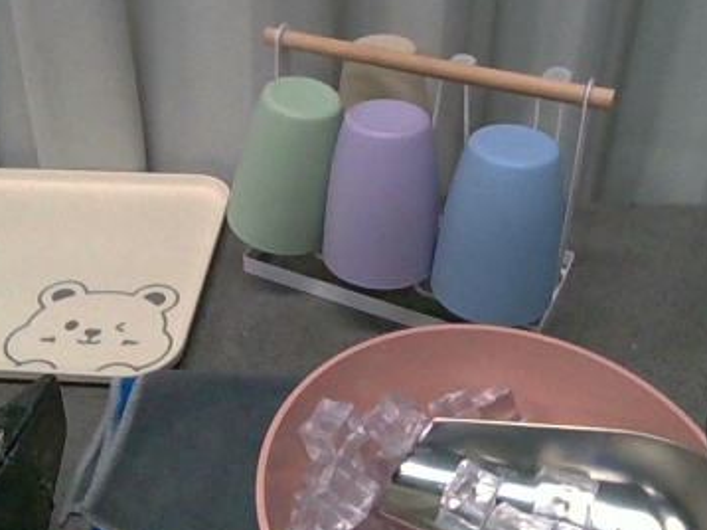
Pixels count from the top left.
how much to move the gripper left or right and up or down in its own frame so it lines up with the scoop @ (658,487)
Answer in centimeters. right 13.4; down 18.2
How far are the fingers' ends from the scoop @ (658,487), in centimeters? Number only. 26.9
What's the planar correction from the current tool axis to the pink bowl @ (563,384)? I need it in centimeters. right 12.0; down 19.9
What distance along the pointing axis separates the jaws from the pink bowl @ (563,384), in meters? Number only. 0.225
